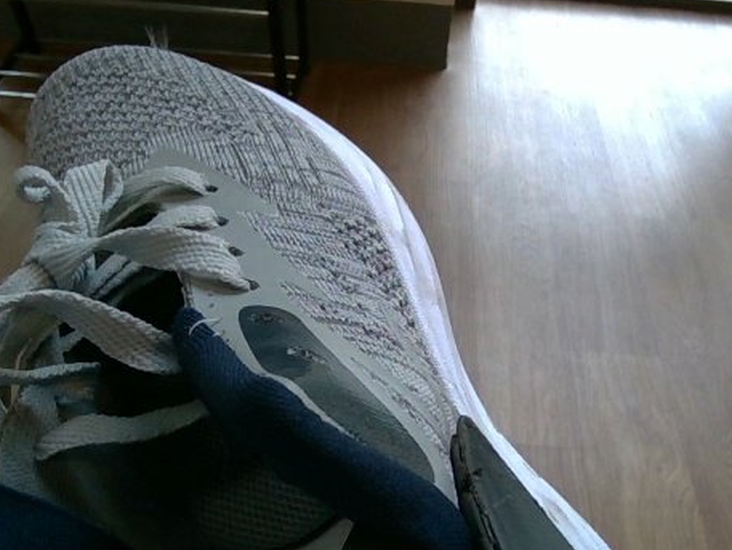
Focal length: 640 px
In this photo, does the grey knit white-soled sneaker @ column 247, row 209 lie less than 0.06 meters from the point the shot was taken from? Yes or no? no
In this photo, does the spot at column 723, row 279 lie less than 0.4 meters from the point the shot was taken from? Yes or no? no
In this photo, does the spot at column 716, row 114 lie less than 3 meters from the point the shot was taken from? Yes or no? yes
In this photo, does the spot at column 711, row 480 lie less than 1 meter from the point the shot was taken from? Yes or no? yes
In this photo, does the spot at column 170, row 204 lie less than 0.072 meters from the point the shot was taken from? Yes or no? no
